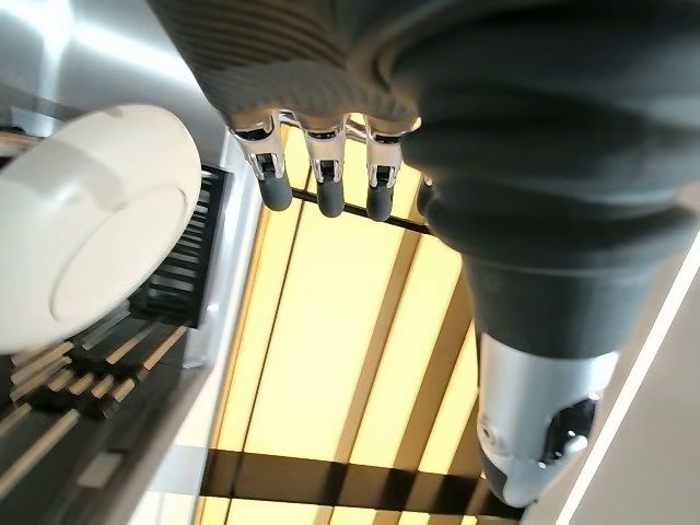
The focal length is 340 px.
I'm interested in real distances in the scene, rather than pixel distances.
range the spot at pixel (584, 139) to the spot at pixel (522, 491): 7.3 centimeters
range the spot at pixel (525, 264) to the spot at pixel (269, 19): 6.4 centimeters
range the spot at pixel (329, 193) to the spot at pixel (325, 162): 1.9 centimeters
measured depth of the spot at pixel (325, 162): 15.9 centimeters
